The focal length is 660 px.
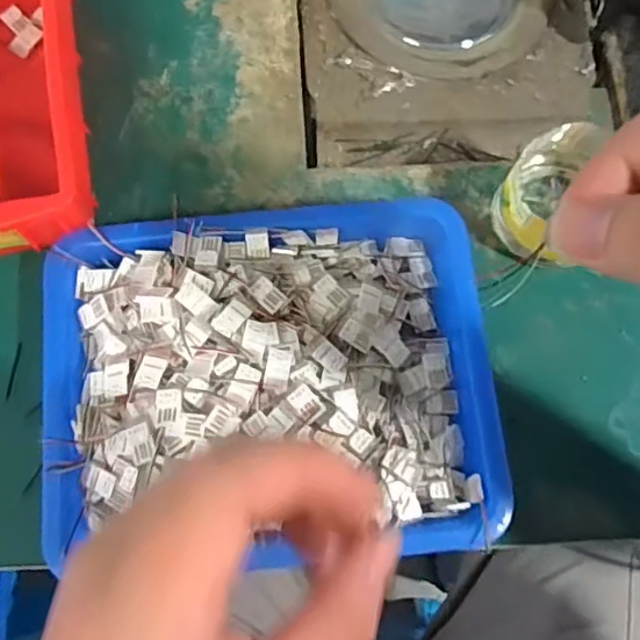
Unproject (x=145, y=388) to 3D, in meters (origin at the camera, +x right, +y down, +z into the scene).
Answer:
(-0.082, 0.031, 0.308)

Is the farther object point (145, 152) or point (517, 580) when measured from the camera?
point (517, 580)

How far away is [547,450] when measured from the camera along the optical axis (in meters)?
0.350

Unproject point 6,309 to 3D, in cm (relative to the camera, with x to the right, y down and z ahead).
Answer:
(-16.8, -0.6, 34.7)

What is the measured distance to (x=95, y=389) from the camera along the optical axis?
307 mm

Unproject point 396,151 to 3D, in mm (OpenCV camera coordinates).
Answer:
(46, -104, 402)

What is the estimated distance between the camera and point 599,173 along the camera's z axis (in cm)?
18.1

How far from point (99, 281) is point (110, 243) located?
0.84 inches

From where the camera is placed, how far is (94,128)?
1.224 ft

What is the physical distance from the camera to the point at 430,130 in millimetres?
399

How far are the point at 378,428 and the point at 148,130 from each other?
0.212m

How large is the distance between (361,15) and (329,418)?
25.2 cm

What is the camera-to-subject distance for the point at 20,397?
13.29 inches

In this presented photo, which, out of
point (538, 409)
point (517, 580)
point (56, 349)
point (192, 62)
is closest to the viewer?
point (56, 349)

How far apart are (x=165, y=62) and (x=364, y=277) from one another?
178 mm

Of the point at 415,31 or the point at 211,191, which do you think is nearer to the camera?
the point at 211,191

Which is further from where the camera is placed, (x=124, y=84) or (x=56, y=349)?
(x=124, y=84)

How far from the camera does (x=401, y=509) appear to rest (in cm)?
31.5

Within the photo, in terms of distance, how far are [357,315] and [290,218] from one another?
0.206 feet

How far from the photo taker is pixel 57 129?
30.7 cm

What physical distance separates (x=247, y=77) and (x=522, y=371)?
0.230 m

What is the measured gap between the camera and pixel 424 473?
12.88 inches

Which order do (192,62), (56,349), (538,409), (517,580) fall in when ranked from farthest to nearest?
(517,580) > (192,62) > (538,409) > (56,349)
